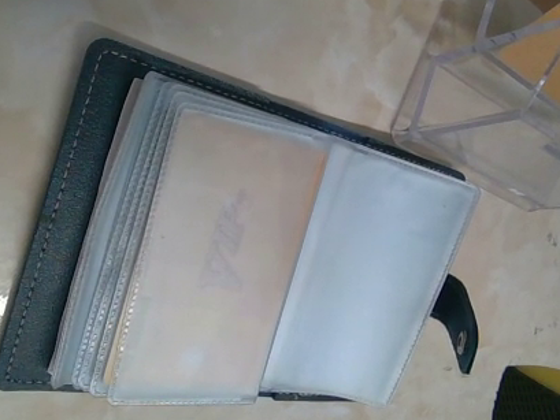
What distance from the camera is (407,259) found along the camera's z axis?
0.688ft

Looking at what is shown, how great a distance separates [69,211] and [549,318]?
0.888 feet

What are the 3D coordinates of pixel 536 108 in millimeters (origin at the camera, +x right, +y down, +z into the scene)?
(114, -46, 251)

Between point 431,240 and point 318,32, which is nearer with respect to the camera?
point 318,32

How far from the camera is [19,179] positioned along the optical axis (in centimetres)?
13.9

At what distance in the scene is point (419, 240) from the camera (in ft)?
0.687

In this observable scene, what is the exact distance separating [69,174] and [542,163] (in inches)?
8.60

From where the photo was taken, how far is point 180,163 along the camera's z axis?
15.1 cm

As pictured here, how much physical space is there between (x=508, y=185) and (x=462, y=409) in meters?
0.121

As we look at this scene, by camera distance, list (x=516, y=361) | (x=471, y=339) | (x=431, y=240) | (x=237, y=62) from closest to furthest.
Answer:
(x=237, y=62)
(x=431, y=240)
(x=471, y=339)
(x=516, y=361)

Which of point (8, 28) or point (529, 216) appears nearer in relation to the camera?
point (8, 28)

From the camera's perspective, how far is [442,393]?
27.7 centimetres

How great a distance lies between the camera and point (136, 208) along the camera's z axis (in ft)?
0.485

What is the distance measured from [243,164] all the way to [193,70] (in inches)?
1.24

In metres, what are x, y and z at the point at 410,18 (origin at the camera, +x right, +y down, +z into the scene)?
(0.046, -0.069, 0.196)

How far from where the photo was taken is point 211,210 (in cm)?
16.1

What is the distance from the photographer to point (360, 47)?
188mm
